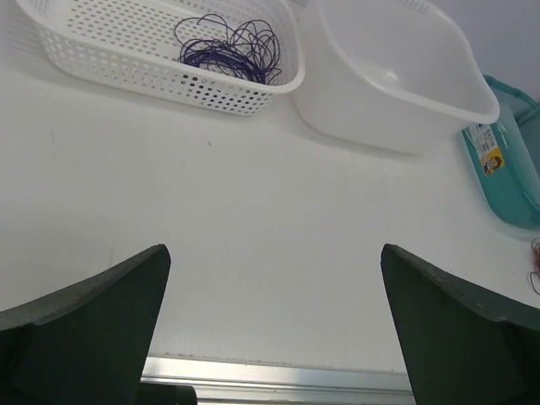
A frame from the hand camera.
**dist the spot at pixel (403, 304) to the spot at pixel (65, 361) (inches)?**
Just about 4.0 inches.

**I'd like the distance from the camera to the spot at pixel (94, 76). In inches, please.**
Looks like 17.9 inches.

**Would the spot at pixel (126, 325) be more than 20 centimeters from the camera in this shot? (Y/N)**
N

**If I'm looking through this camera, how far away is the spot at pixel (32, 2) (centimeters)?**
About 42.6 centimeters.

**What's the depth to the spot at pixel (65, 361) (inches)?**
About 3.1 inches from the camera.

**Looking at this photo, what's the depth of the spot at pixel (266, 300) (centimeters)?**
Close to 42.7 centimeters.

